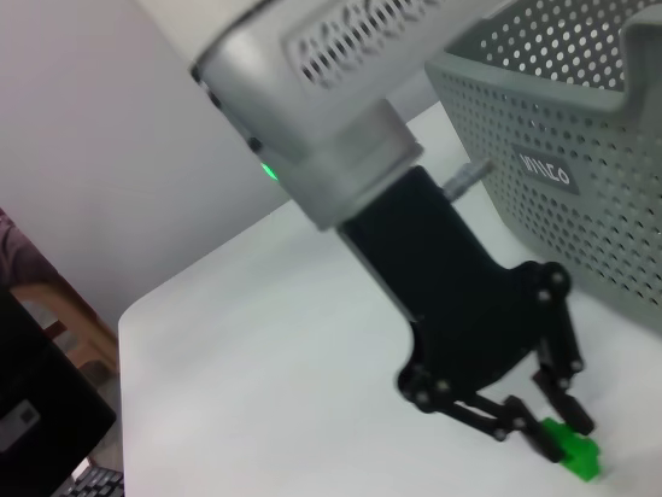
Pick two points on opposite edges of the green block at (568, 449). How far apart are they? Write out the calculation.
True size: about 1.6 cm
Edges: (559, 463), (579, 434)
Size in pixels = sqrt((579 - 559)^2 + (463 - 434)^2) = 35 px
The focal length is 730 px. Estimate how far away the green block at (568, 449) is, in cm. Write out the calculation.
Depth = focal length * true size / size in pixels = 730 * 1.6 / 35 = 33.4 cm
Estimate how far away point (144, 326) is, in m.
0.720
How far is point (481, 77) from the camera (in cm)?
35.2
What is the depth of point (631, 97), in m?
0.259
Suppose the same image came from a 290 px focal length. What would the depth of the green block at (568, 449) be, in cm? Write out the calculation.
Depth = focal length * true size / size in pixels = 290 * 1.6 / 35 = 13.3 cm
